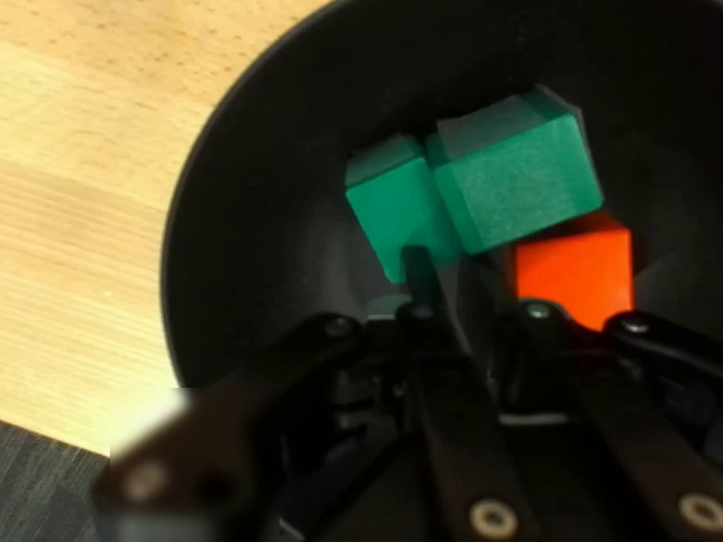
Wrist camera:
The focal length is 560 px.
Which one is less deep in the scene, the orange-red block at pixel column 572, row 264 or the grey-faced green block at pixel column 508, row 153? grey-faced green block
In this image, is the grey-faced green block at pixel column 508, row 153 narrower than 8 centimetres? yes
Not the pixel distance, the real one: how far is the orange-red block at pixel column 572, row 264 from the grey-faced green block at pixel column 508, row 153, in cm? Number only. 4.4
